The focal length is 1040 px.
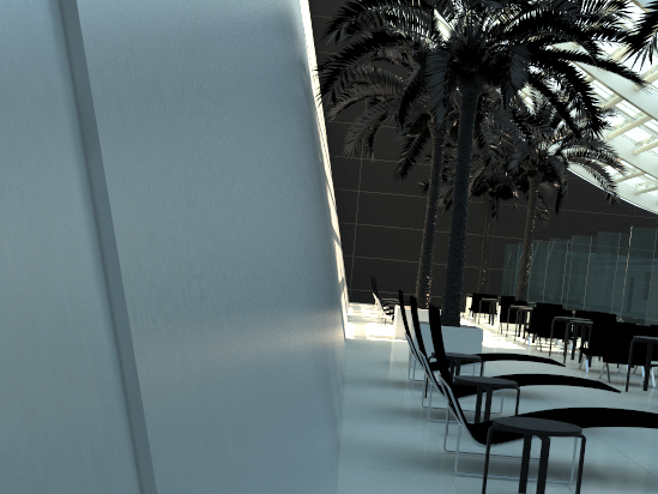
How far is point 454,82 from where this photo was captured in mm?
16376

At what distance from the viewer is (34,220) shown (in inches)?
42.0

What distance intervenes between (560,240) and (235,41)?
2641 cm

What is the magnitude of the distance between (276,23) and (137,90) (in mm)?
5885

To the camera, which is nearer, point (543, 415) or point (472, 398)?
point (543, 415)

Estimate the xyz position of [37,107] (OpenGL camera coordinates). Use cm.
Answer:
(-31, 14, -115)

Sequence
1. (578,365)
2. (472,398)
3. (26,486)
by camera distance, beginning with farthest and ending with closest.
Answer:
(578,365), (472,398), (26,486)

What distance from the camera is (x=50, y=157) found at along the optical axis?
3.84 feet

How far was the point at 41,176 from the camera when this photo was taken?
1.12 meters

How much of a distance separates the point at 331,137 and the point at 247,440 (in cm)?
3838

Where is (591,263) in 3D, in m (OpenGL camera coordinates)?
(6.54, -0.41, -26.03)

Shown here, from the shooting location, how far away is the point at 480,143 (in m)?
23.0

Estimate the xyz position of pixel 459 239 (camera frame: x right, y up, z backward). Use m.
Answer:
(1.94, 0.10, -15.65)

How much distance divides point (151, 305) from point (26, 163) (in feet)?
1.46

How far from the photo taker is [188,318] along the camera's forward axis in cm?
179

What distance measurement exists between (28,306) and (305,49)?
17306mm

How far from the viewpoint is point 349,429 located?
29.0ft

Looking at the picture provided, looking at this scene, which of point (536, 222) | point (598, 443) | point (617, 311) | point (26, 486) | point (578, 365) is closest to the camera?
point (26, 486)

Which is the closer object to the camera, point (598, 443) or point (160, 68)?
point (160, 68)

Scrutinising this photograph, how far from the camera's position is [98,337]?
48.9 inches

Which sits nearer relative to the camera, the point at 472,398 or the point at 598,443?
the point at 598,443

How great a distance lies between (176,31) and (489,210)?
35.4m

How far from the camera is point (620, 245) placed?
2341 cm
